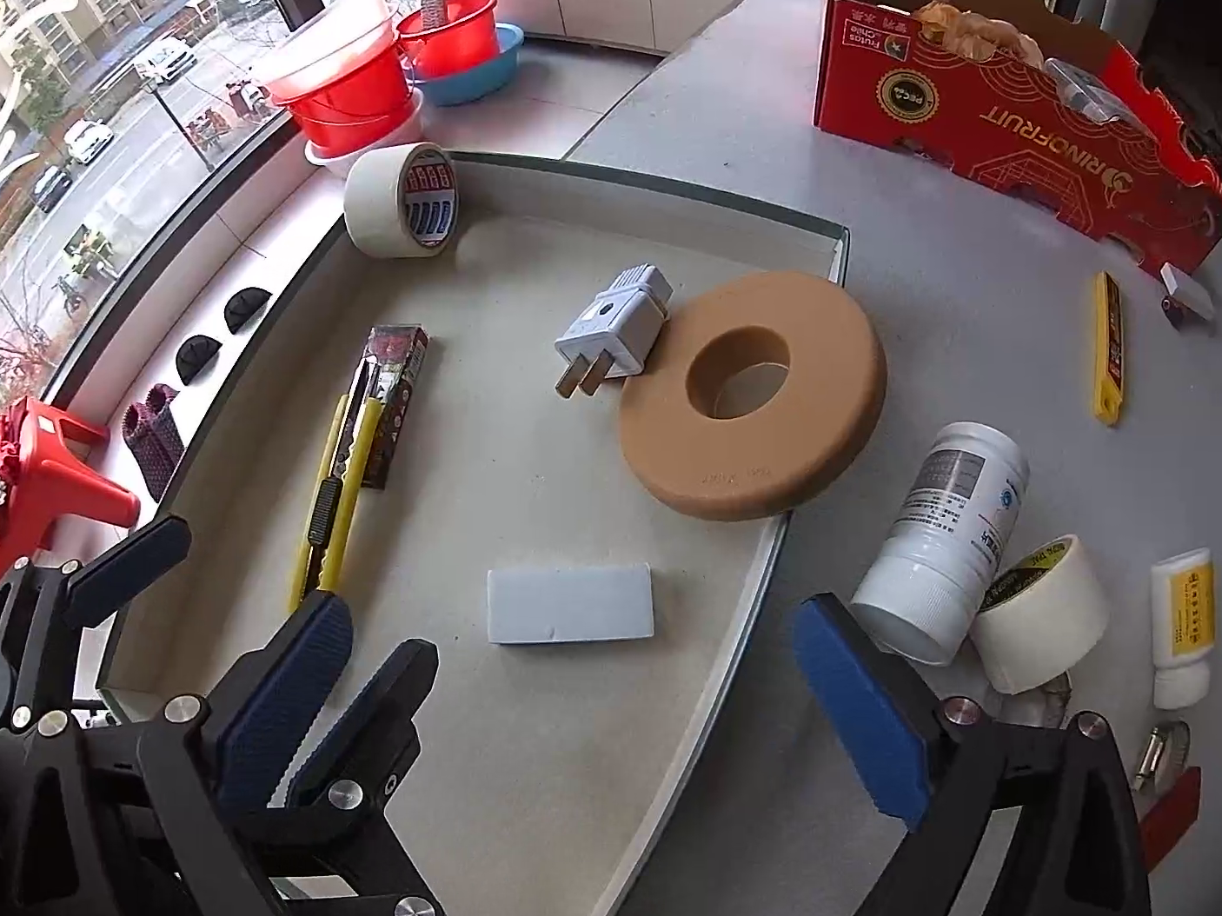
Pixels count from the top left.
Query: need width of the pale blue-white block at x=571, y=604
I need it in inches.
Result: 0.9 inches
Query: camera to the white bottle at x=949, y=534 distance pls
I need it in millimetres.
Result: 121 millimetres
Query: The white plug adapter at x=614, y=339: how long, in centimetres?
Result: 5.5 centimetres
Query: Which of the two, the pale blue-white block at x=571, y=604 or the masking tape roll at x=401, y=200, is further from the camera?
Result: the masking tape roll
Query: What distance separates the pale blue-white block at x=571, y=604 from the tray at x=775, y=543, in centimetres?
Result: 6.2 centimetres
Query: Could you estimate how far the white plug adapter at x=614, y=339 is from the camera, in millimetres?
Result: 162 millimetres
